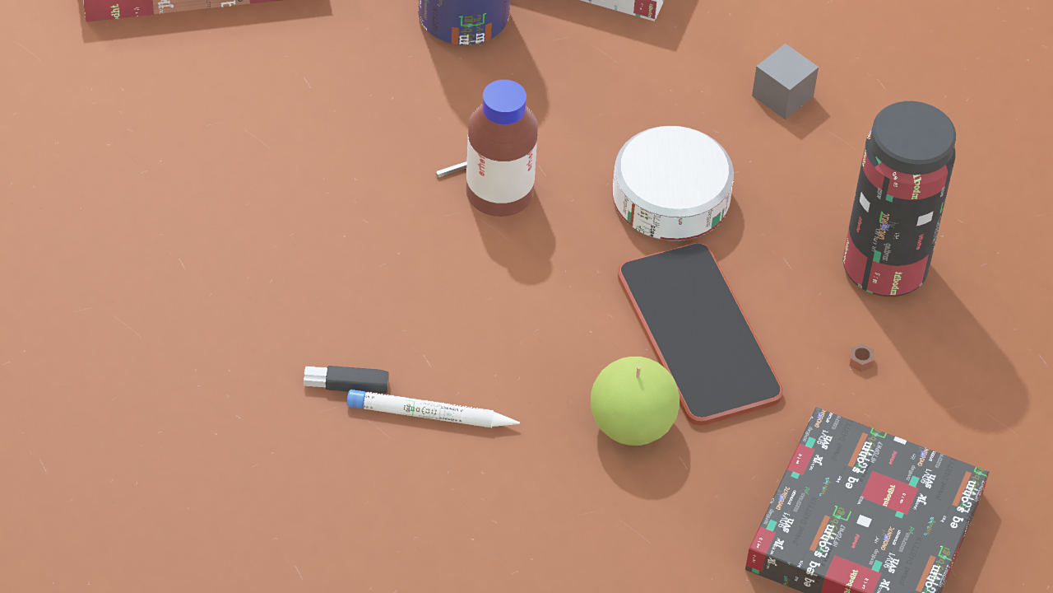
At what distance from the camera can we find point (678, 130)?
2.125 metres

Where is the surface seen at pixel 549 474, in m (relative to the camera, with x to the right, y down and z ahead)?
(0.015, 0.119, 1.979)

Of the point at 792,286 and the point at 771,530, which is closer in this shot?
the point at 771,530

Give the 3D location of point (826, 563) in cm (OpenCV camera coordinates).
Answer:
(19.4, 17.3, 191.2)

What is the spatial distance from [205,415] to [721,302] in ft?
1.206

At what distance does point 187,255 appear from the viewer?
2082mm

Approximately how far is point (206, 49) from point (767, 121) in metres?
0.420

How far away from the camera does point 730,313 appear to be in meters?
2.059

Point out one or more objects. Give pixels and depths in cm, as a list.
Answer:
- bottle [502, 151]: 205.9 cm
- phone [700, 333]: 204.7 cm

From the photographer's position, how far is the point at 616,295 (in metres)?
2.075

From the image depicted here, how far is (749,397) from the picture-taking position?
2.015 metres

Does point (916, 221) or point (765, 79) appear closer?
point (916, 221)

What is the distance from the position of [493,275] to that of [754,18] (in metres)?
0.322

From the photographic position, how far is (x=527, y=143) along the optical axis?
2.064m

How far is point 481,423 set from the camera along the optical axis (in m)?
1.994

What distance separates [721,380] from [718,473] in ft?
0.236

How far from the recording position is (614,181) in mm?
2108
